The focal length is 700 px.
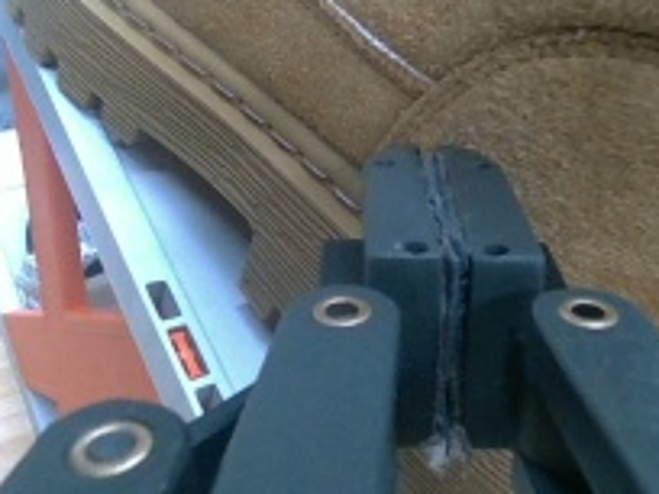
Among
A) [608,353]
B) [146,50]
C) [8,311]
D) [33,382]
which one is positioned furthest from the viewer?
[8,311]

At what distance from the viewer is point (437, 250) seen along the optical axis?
0.275 feet

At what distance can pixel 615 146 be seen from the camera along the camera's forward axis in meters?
0.111

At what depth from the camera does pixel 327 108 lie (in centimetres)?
13.9

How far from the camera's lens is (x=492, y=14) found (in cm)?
11.6

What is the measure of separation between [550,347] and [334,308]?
23 millimetres

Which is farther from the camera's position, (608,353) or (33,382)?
(33,382)

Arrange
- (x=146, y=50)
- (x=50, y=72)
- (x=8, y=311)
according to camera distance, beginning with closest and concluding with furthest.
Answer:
(x=146, y=50)
(x=50, y=72)
(x=8, y=311)

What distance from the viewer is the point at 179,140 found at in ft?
0.514

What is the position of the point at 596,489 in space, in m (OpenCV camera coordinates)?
(0.024, 0.021, 0.061)

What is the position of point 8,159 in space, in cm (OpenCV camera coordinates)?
(-17.0, -4.7, 38.4)

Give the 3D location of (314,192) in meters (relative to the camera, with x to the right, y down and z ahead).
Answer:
(-0.003, -0.011, 0.140)

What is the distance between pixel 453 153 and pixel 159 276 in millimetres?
72

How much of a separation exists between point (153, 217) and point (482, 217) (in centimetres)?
9.3

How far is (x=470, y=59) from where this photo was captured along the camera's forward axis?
0.394ft

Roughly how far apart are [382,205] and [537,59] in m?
0.041

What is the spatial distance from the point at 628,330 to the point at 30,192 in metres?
0.189

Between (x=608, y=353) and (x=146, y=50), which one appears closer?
(x=608, y=353)

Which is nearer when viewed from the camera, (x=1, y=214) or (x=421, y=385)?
(x=421, y=385)

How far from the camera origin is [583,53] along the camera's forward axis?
109 mm

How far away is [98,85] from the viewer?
166 millimetres

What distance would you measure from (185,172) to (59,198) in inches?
2.03

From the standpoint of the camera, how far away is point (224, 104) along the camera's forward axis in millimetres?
149
